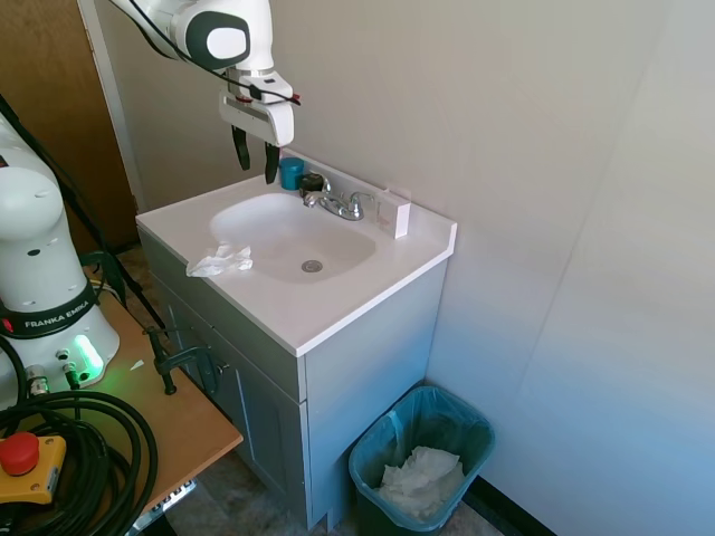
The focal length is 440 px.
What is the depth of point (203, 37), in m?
0.68
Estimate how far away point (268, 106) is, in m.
0.78
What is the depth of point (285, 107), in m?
0.80
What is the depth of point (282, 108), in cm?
79.3
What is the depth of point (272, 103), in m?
0.79
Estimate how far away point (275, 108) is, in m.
0.78
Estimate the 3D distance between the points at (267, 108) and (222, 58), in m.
0.11
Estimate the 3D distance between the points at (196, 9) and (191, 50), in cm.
5.9
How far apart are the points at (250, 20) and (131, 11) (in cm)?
18.5
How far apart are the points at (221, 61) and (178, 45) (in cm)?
7.0
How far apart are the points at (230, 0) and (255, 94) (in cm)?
14.4
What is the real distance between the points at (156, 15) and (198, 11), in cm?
9.6
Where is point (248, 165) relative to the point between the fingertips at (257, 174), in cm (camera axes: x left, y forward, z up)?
2.4, 2.1, 2.4
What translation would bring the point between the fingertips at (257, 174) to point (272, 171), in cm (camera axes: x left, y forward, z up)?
-3.9, -4.3, -0.2
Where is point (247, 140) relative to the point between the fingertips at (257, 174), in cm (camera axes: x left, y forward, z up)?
1.9, -1.0, 7.1
